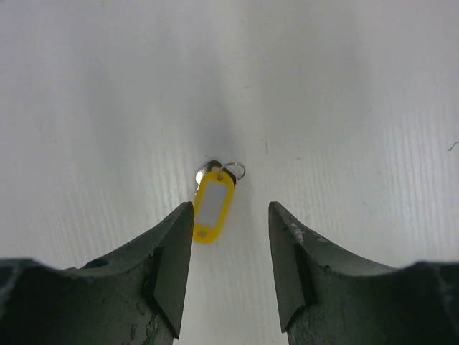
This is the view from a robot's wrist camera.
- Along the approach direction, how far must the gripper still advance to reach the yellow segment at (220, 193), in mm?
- 24 millimeters
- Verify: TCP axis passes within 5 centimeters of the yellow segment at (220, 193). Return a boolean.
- true
